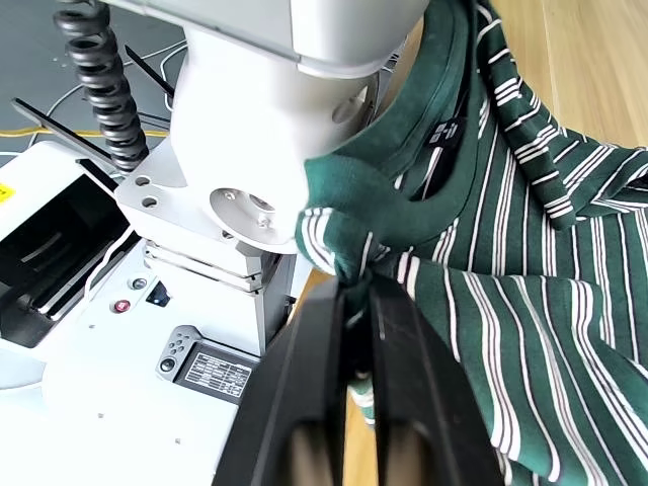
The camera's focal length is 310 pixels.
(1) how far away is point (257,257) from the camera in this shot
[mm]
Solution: 230 millimetres.
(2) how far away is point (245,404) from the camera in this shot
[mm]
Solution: 62 millimetres.
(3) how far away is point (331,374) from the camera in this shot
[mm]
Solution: 61 millimetres.
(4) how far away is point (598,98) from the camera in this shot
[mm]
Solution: 300 millimetres.
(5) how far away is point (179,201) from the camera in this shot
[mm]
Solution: 224 millimetres.
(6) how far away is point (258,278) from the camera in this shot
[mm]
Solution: 256 millimetres.
